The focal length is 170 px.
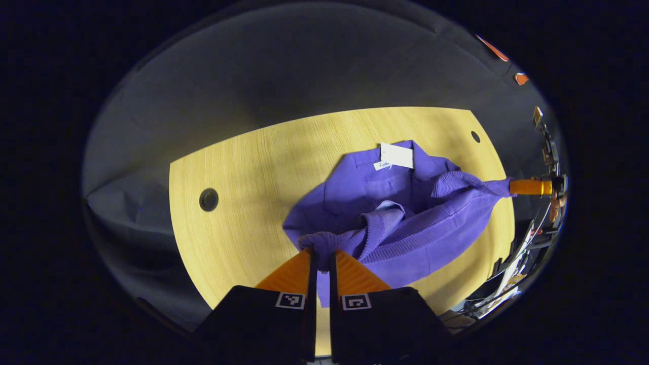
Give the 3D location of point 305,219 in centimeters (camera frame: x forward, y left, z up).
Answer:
(30.0, 3.3, -7.3)

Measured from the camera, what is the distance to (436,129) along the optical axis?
1.237 ft

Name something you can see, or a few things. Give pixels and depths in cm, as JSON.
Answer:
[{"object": "wooden table", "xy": [243, 172], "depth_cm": 34.0}, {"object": "white tag", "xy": [397, 155], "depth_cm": 34.4}]

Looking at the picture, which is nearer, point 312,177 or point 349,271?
point 349,271

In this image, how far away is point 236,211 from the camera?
1.039 feet

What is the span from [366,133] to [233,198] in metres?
0.36

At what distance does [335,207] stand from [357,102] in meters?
0.28

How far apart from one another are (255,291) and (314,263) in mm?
55

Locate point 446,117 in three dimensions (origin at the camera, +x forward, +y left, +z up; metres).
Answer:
(0.394, -0.426, 0.267)

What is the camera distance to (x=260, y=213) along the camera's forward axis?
31.6 cm

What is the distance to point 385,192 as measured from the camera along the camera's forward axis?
1.050 feet

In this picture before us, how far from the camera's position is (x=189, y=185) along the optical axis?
332 mm

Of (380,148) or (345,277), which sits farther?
(380,148)

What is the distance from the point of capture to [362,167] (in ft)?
1.09

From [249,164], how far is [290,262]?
0.30m

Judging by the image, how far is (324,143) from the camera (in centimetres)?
35.8

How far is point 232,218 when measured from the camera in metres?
0.31

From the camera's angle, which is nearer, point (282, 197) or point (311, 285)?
point (311, 285)
